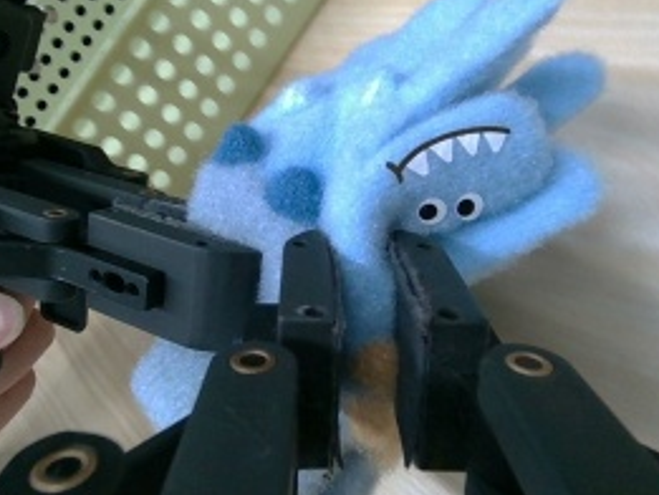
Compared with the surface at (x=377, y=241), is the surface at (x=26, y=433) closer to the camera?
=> No.
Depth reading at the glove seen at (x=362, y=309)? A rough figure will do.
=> 92 mm.
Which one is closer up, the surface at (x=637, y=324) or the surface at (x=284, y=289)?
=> The surface at (x=284, y=289).
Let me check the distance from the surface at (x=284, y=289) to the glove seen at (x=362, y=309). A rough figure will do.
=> 17 mm.
